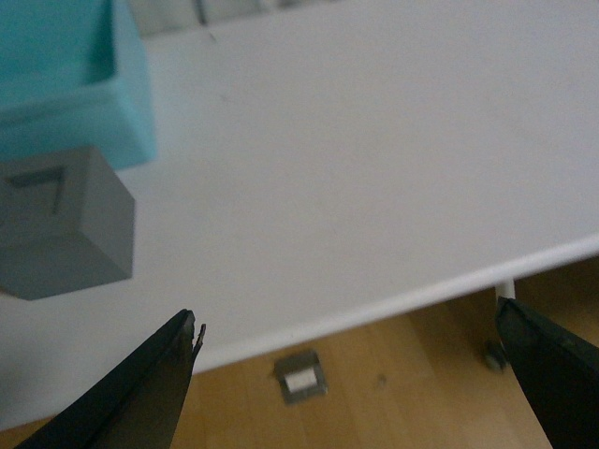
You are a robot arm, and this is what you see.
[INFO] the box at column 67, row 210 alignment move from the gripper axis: 203 mm to the left, then 72 mm down
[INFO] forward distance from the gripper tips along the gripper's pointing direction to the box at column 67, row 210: 199 mm
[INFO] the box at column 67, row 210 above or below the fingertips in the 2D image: above
